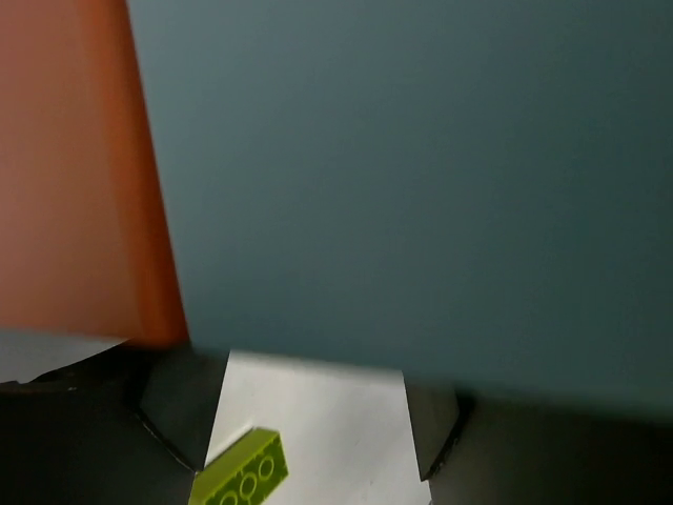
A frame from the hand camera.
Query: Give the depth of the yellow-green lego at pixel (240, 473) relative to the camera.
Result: 23.6 centimetres.
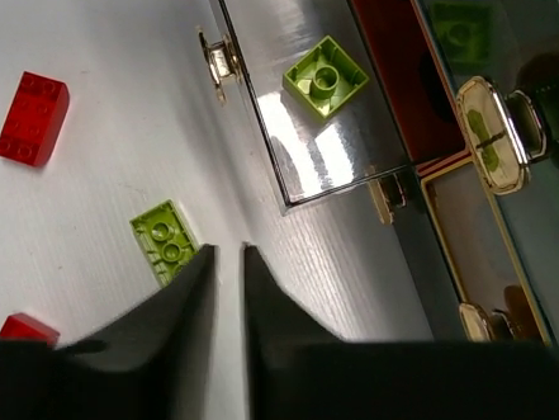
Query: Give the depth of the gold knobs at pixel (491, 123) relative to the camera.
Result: 16.0 centimetres.
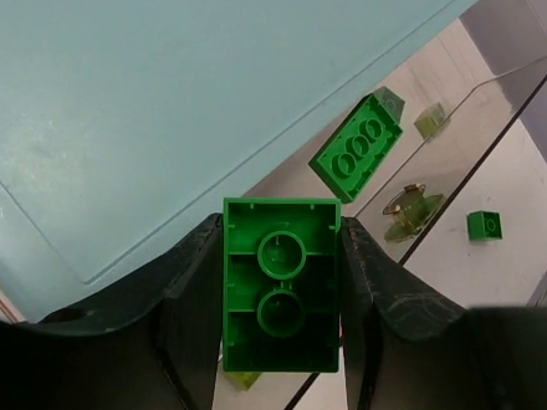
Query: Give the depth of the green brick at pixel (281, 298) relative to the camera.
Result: 13.9 centimetres.
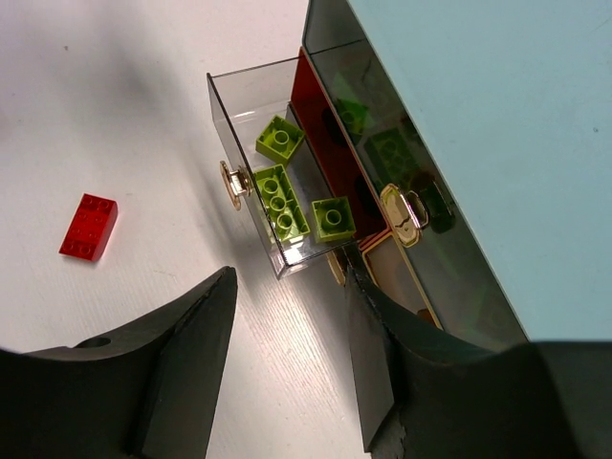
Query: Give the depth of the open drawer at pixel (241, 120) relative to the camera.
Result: 34.2 centimetres.
